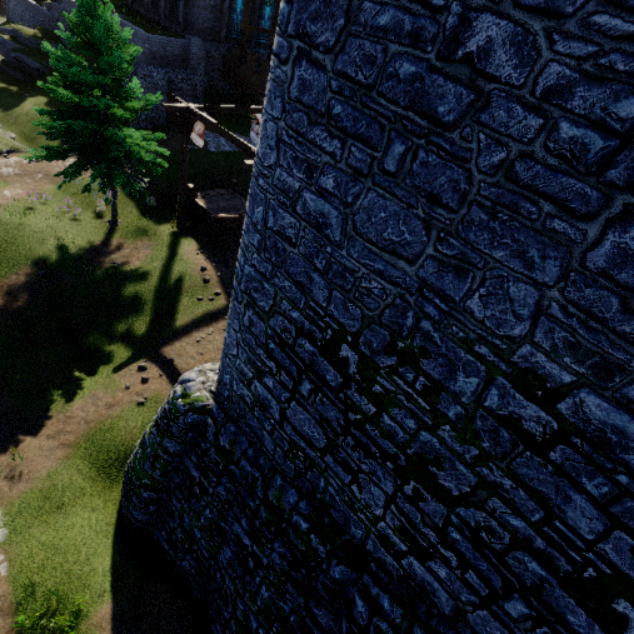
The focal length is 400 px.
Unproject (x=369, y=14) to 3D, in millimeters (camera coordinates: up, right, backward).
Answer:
(2804, 481, -3555)

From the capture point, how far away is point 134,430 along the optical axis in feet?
43.0

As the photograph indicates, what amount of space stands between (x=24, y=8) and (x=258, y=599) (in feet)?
200

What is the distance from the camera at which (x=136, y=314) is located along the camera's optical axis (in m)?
17.1

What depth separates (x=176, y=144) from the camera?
27.6m

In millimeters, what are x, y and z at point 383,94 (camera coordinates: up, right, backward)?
(2135, 628, -3722)

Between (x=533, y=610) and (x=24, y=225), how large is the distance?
2332 cm

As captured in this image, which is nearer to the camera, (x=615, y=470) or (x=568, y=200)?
(x=568, y=200)

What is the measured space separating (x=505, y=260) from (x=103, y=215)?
76.7ft

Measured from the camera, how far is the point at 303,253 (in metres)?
5.21

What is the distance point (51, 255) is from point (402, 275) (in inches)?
757

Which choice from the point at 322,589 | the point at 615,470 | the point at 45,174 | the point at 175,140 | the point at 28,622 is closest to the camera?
the point at 615,470

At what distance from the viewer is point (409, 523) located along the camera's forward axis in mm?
5441

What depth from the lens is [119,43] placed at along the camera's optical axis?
15389mm

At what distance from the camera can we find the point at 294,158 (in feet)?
15.7

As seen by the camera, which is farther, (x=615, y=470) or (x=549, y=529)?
(x=549, y=529)

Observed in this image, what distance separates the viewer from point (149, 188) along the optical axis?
2396 centimetres

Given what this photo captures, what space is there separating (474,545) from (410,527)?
89 centimetres

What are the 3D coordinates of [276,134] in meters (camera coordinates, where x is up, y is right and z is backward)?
(2.28, -0.50, -4.85)

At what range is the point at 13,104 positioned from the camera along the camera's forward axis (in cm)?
3002

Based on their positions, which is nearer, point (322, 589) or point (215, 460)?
point (322, 589)

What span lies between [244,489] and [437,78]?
751 centimetres

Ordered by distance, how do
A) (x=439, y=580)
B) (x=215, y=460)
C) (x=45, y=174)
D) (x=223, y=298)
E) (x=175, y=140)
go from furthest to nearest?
(x=175, y=140), (x=45, y=174), (x=223, y=298), (x=215, y=460), (x=439, y=580)
